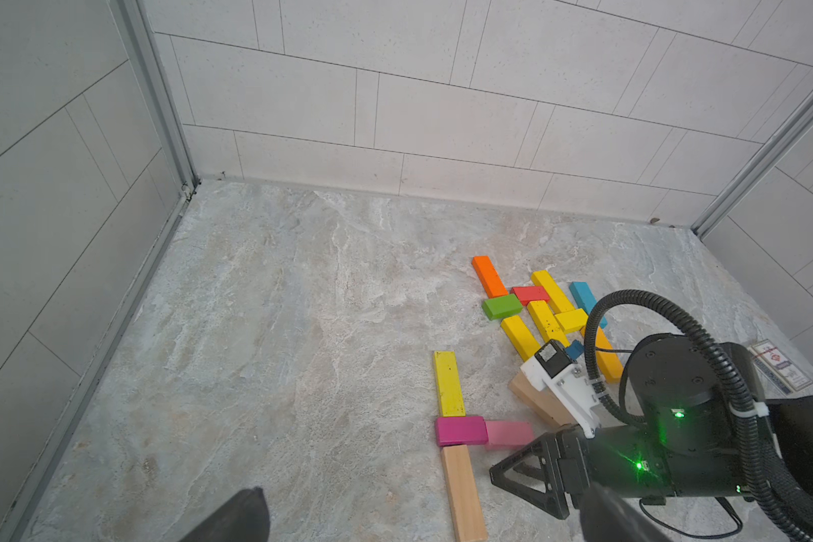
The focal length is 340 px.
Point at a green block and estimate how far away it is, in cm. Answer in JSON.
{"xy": [502, 306], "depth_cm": 51.9}
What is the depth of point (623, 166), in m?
0.711
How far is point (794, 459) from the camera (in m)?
0.215
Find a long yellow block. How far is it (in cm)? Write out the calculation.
Pixel: (445, 361)
Opposite edges: (445, 351), (453, 416)
Size in the image = √((453 − 445)² + (416 − 351)²) = 65 px
Physical size ≈ 8.0 cm
Distance = focal length × physical size ÷ size in the image = 340 × 8.0 ÷ 65 = 41.8 cm
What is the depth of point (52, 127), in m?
0.361
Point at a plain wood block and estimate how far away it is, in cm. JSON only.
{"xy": [455, 458], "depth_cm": 37.0}
